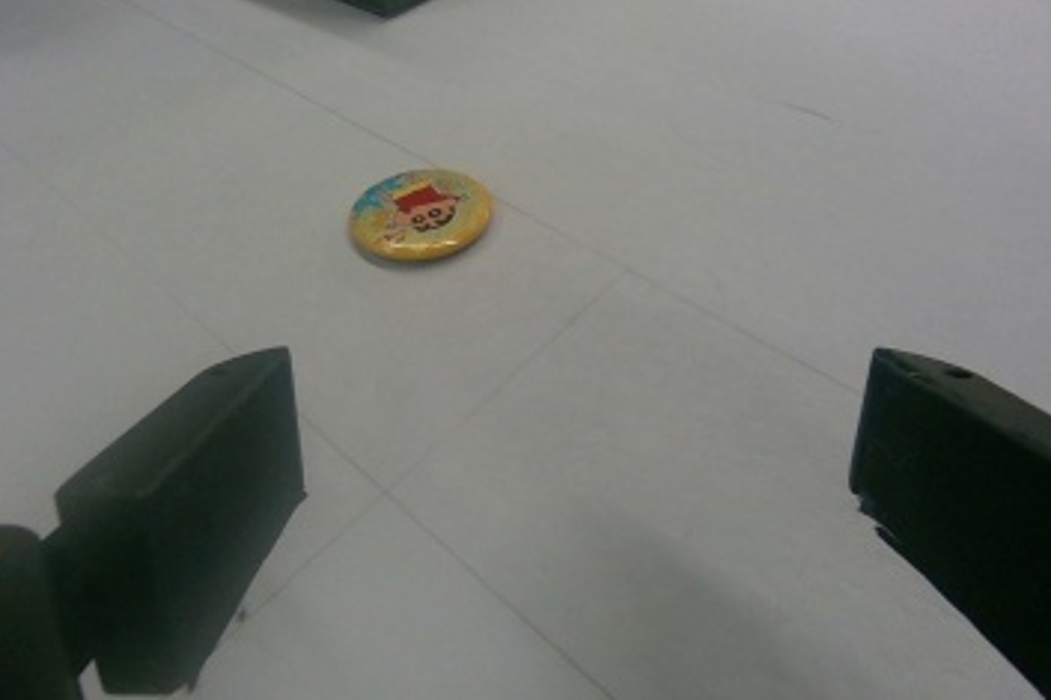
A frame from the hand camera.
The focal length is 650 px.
[INFO] estimated width of the round orange badge: 42 mm
